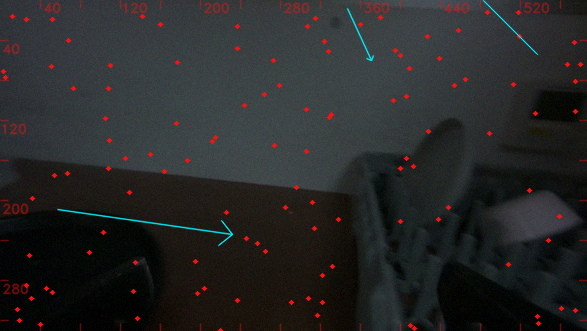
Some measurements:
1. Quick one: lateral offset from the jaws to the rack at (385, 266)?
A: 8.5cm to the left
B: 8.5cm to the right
B
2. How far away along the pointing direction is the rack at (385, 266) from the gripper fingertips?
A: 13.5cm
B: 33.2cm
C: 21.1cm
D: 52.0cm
A
